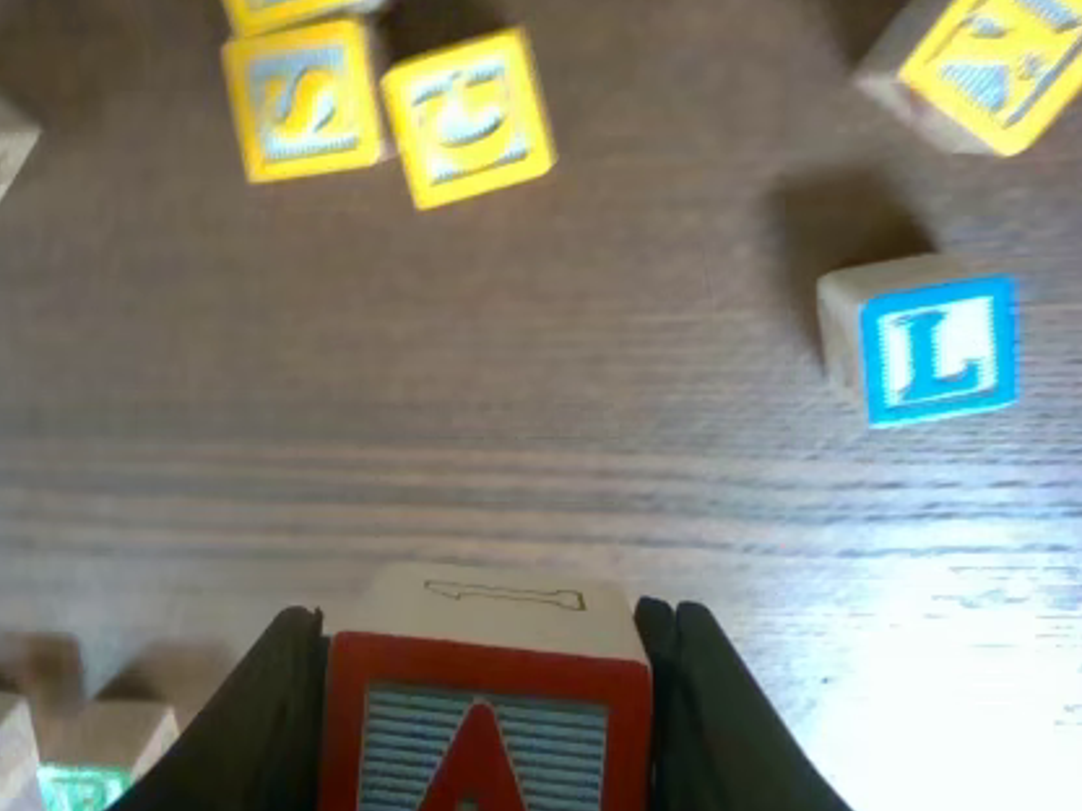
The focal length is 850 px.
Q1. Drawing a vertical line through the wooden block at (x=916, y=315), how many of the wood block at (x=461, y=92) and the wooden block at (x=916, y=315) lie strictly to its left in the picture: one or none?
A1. One.

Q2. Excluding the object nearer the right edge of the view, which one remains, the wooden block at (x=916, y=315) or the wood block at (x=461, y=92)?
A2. The wood block.

